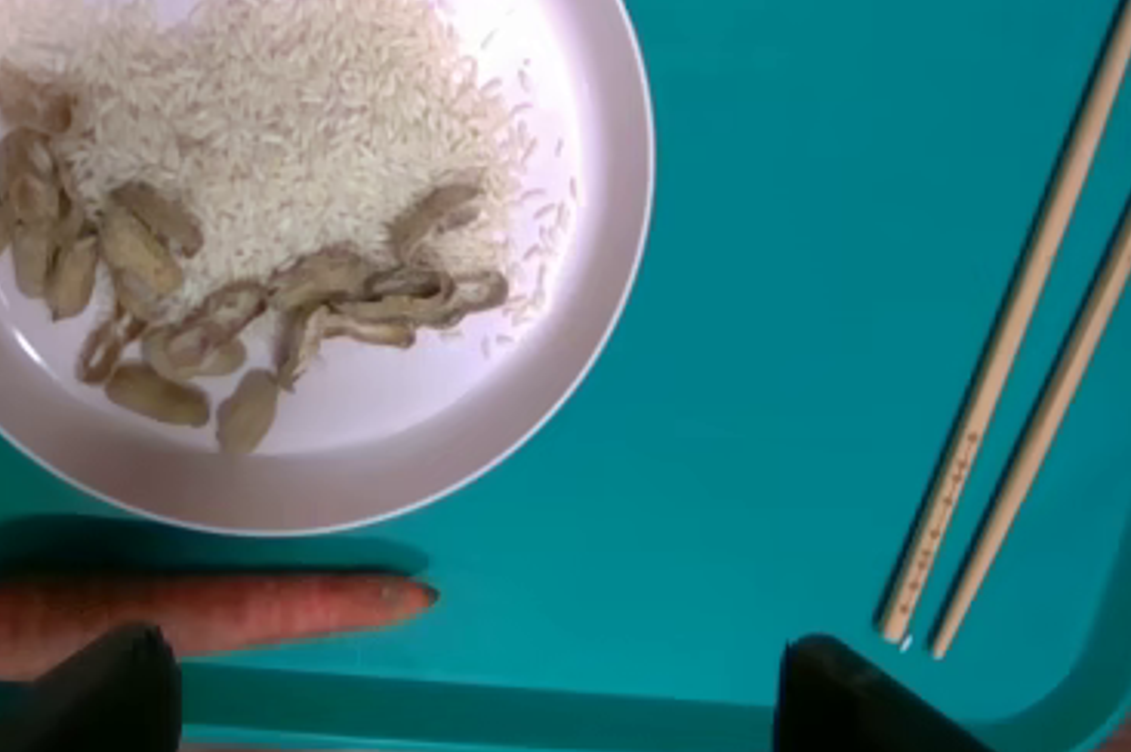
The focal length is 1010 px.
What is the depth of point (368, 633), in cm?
29.6
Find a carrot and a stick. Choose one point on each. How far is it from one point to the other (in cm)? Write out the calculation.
Carrot: pixel (16, 624), depth ~ 25.4 cm
Stick: pixel (1104, 87), depth ~ 29.4 cm
Difference in the image plane ~ 33.7 cm
Depth difference = 29.4 - 25.4 = 4.0 cm
Total distance = sqrt(difference in the image plane**2 + depth difference**2) = sqrt(33.7**2 + 4.0**2) = 33.9 cm
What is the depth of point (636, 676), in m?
0.315
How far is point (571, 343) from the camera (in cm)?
26.8
